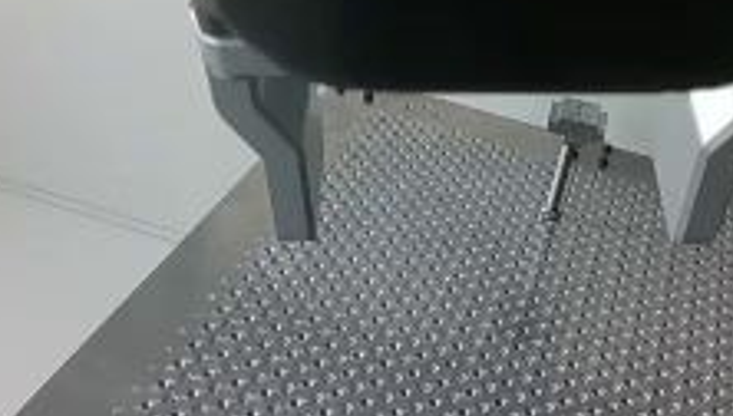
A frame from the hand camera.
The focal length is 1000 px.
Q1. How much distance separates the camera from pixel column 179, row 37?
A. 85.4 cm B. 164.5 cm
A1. B. 164.5 cm

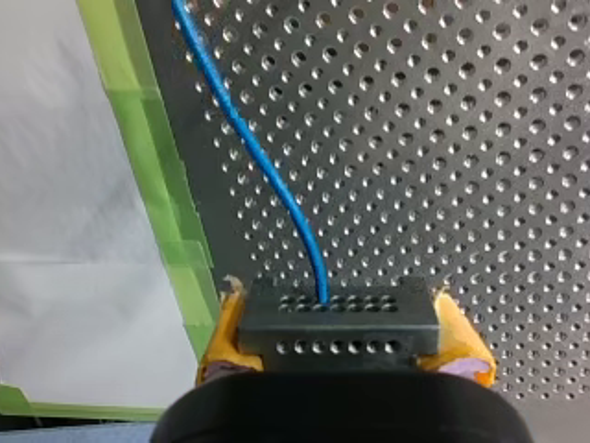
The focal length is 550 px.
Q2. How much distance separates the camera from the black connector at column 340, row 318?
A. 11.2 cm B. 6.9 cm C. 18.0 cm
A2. A. 11.2 cm

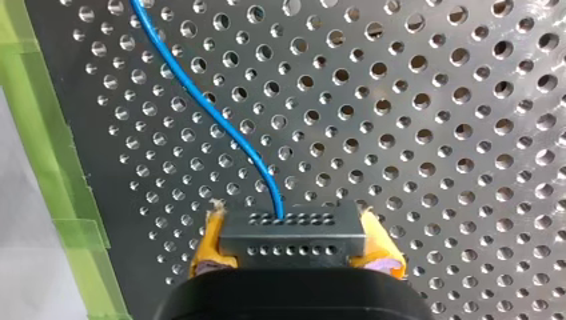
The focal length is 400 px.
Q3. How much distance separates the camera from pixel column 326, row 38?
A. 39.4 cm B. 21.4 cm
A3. B. 21.4 cm

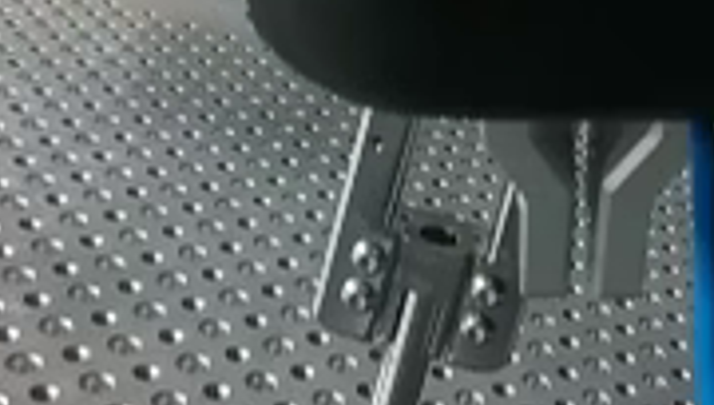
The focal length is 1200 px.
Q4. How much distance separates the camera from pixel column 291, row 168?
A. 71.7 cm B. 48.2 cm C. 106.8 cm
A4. B. 48.2 cm

